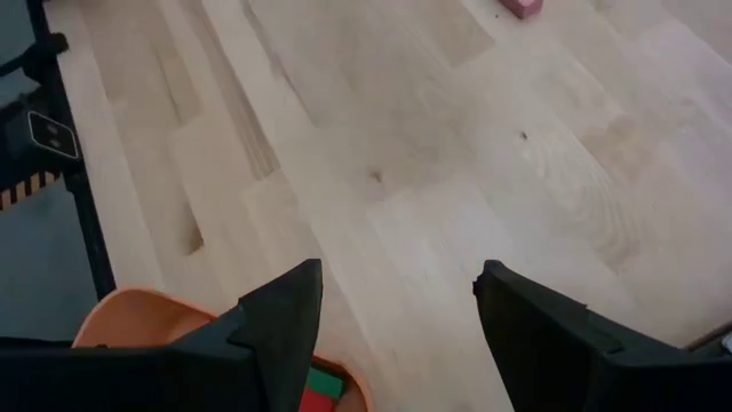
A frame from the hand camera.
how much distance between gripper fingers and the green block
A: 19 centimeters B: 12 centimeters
A

